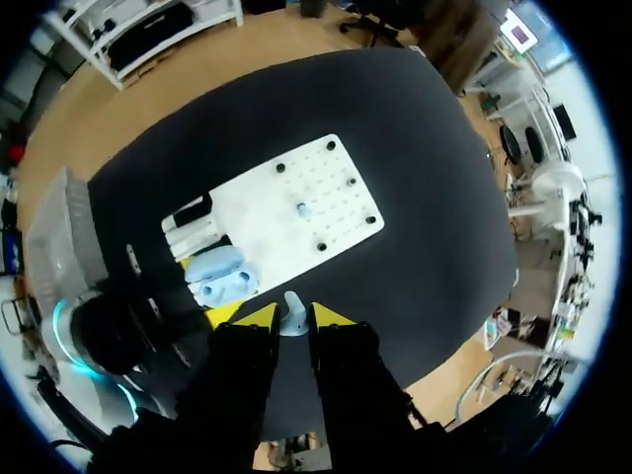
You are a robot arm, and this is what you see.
nearer of the point at [402, 73] and the point at [180, 75] = The point at [402, 73].
nearest to cam (the point at [474, 181]|the point at [177, 153]) = The point at [177, 153].
the point at [372, 89] range from camera = 30.5 centimetres.
the point at [289, 72] distance from viewpoint = 29.4 centimetres.
depth reading for the point at [468, 242] = 31.3 centimetres.
